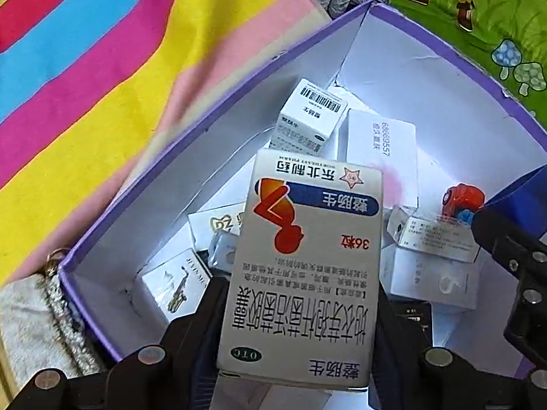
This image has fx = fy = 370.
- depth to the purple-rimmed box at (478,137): 0.32 meters.
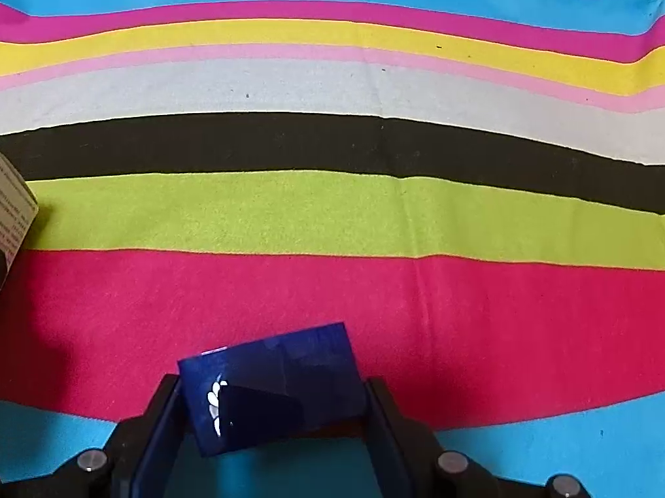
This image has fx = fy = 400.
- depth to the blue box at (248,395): 0.10 meters.
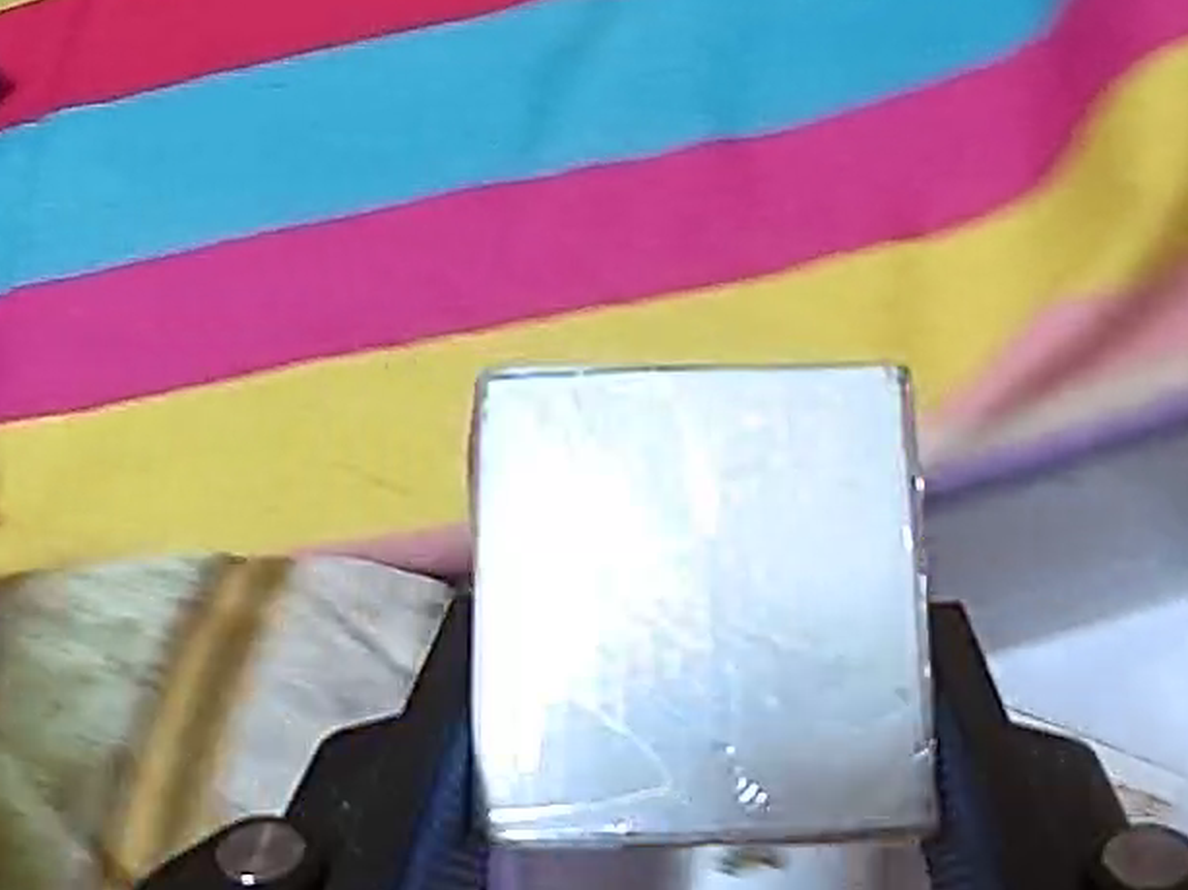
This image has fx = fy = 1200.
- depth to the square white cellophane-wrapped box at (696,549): 0.10 meters.
